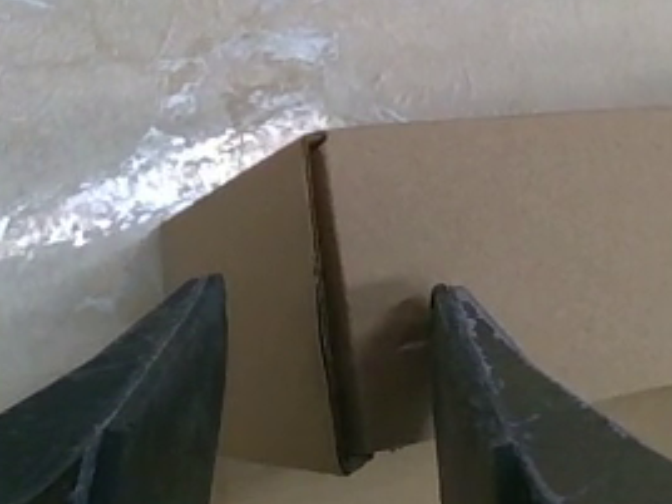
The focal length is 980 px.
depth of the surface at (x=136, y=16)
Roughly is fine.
~0.23 m
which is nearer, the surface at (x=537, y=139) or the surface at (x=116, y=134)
the surface at (x=537, y=139)
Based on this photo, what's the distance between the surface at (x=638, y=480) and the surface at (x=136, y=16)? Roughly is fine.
~0.19 m
